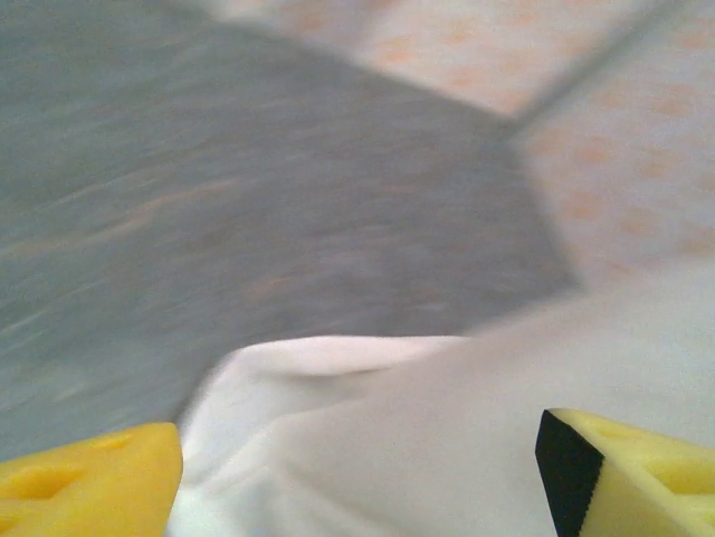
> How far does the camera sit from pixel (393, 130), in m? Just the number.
0.594
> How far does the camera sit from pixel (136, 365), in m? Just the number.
0.297
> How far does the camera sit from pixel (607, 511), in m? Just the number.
0.065
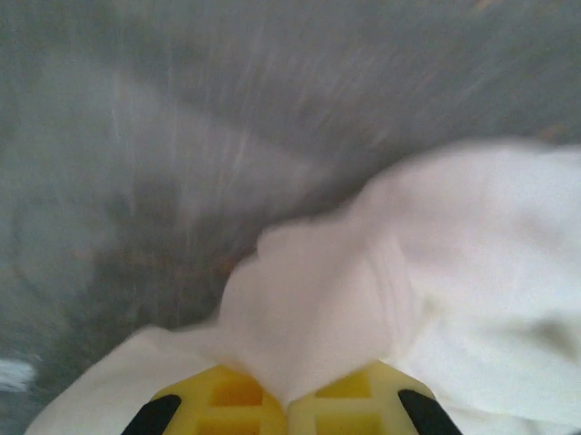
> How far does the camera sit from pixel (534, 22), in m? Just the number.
0.286
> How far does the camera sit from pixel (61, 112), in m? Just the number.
0.169
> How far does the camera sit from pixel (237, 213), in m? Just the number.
0.202
